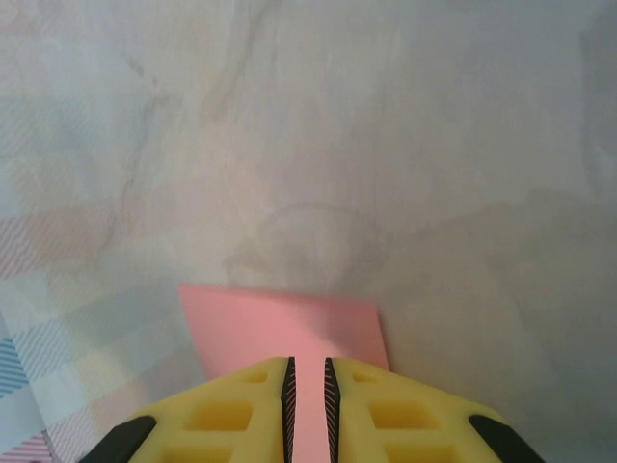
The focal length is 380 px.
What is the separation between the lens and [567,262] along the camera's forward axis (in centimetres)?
6.2

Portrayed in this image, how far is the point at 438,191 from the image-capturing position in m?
0.07

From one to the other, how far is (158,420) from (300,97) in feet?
0.23

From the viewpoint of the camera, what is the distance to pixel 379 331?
3.62 inches

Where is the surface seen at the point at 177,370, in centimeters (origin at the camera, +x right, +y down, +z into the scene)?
(-6.0, 6.6, 17.9)

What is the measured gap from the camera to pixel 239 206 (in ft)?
0.37

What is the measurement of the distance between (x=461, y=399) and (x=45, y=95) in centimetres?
22.0

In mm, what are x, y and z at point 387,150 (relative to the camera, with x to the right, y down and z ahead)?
(17, -17, 77)

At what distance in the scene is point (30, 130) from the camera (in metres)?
0.22

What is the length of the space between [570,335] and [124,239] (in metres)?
0.17

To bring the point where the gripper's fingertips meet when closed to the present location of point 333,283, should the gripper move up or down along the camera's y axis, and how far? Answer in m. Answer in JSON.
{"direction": "up", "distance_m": 0.022}

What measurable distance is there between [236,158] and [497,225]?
70mm

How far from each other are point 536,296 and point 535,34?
0.140 feet

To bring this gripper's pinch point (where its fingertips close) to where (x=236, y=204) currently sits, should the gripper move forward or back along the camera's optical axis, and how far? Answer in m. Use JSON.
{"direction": "forward", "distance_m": 0.021}

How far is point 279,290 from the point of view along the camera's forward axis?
0.11m

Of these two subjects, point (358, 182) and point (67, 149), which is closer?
point (358, 182)

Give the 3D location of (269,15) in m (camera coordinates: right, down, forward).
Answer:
(-0.008, -0.050, 0.086)

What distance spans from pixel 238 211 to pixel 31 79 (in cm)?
16.1

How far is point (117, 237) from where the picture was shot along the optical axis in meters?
0.18

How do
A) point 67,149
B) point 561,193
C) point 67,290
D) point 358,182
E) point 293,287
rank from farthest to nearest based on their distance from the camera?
point 67,290 → point 67,149 → point 293,287 → point 358,182 → point 561,193

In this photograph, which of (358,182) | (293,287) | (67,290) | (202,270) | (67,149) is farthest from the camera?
(67,290)

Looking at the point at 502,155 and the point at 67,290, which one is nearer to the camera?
the point at 502,155

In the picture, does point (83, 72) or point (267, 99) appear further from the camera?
point (83, 72)

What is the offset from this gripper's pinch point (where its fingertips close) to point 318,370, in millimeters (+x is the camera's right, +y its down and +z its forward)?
(3, 5, 17)

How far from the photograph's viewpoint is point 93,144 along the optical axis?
6.58 inches

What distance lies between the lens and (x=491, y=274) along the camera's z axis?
0.232 feet

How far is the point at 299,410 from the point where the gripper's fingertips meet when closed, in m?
0.04
